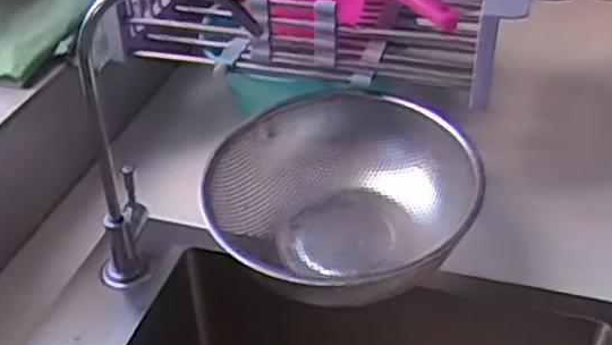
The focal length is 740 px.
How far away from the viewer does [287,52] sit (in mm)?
654

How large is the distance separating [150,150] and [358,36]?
0.815 ft

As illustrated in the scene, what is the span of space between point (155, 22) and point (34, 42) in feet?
0.349

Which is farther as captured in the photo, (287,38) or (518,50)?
(518,50)

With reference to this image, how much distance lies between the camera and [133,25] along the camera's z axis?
0.691m

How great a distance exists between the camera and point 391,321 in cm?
59.0

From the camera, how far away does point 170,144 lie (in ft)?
2.532

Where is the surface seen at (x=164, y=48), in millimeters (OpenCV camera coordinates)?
(-135, -119, 711)

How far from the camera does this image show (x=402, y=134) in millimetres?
656

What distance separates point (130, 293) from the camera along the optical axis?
623 mm

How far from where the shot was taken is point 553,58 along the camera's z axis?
92.4 cm

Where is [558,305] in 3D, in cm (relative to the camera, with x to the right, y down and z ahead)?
(20.0, 10.5, 57.9)

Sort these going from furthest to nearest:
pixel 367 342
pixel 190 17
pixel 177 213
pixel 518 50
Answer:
pixel 518 50, pixel 177 213, pixel 190 17, pixel 367 342

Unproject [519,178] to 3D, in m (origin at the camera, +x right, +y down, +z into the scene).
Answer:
(0.204, 0.006, 0.697)

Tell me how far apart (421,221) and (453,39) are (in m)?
0.179

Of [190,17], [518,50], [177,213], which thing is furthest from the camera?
[518,50]

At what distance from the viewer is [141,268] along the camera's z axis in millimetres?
633

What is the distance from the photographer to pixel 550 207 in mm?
706

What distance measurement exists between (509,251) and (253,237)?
262 millimetres

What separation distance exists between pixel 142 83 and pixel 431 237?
1.038 feet

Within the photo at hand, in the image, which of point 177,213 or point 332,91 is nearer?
point 332,91

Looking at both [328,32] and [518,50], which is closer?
[328,32]

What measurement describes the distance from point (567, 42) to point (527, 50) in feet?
0.233
